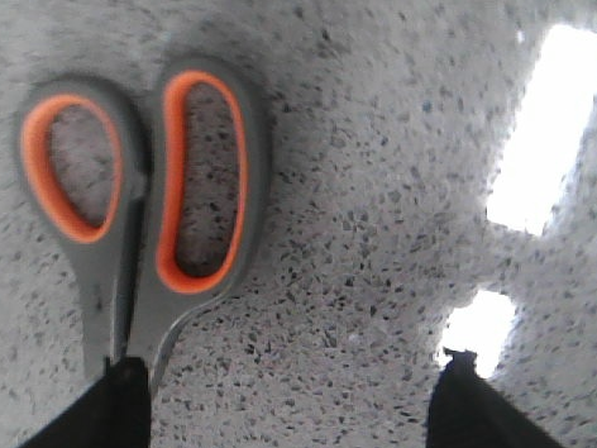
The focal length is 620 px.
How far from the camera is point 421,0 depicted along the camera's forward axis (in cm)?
17.4

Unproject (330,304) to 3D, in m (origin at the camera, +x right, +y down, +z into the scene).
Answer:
(0.010, 0.025, 0.192)

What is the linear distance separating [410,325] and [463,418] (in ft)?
0.303

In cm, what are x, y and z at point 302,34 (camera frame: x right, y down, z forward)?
(0.1, -5.5, 18.1)

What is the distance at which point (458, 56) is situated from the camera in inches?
6.89

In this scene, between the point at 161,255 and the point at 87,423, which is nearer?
the point at 87,423

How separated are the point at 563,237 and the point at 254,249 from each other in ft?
0.291

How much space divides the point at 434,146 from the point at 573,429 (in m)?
0.093

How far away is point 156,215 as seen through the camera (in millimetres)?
187

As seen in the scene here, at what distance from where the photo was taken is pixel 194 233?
19.6cm

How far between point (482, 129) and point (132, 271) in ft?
0.368

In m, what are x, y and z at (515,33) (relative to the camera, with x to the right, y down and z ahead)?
(0.059, -0.052, 0.172)

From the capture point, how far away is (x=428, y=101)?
0.178 metres

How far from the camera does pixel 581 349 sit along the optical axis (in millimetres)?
182

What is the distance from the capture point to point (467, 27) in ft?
0.569

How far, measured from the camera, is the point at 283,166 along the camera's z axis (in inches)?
7.42

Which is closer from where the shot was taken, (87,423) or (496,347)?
(87,423)

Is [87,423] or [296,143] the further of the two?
[296,143]

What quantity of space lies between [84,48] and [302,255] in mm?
93

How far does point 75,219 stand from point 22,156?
0.081 ft

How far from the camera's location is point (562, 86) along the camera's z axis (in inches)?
6.77
